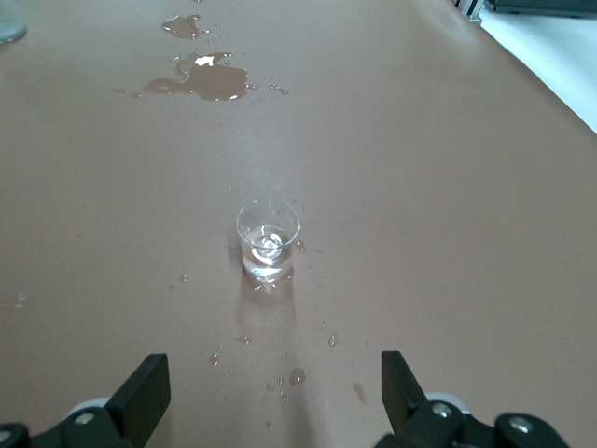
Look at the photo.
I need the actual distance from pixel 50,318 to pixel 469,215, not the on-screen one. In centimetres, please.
It comes to 40.4 centimetres.
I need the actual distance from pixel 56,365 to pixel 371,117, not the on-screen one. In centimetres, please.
It comes to 42.4 centimetres.
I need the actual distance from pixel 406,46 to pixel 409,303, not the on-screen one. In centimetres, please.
It comes to 46.4 centimetres.
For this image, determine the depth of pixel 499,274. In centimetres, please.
I'd estimate 34.6 centimetres.
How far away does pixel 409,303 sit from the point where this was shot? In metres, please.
Maybe 0.320 metres.
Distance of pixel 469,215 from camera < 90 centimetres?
yes
